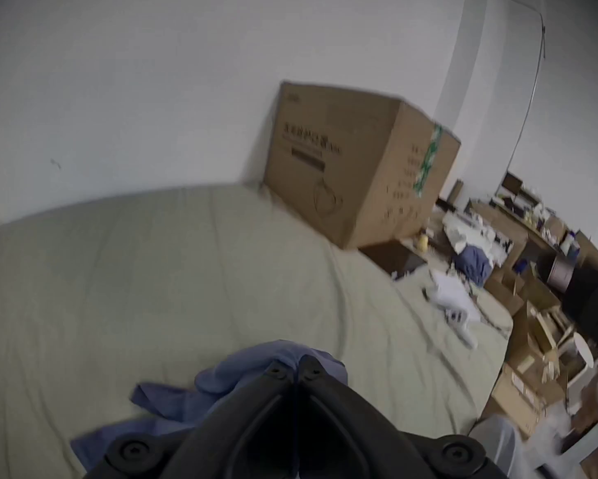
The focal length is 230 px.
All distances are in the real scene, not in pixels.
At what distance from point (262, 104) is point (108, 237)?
786mm

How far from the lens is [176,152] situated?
80.7cm

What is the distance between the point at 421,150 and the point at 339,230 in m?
0.38

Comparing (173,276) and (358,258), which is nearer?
(173,276)

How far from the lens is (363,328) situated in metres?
0.47

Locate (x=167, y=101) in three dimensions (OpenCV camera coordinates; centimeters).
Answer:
(-47.9, -51.6, 67.8)

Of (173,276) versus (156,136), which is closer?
(173,276)

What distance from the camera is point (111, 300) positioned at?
361 millimetres

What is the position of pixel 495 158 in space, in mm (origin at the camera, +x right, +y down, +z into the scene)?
(2147, -944, 1877)

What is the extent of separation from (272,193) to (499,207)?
2161mm

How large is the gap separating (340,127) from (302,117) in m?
0.22

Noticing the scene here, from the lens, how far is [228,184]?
0.99 m

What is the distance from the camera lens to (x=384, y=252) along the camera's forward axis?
79.1 cm

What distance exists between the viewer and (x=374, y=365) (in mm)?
397

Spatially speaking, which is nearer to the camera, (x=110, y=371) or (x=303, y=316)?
(x=110, y=371)

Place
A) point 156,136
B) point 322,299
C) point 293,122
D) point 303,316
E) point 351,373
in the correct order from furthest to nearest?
point 293,122
point 156,136
point 322,299
point 303,316
point 351,373

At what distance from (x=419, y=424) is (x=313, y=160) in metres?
0.81

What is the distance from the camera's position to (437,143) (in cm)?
68.3

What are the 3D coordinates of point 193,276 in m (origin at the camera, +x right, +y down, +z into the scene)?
(-0.237, 0.080, 0.486)

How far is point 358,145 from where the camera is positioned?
2.074 ft

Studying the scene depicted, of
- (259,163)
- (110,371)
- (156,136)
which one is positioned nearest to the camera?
(110,371)

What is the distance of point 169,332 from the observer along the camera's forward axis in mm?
353

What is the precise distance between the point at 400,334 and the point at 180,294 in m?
0.49
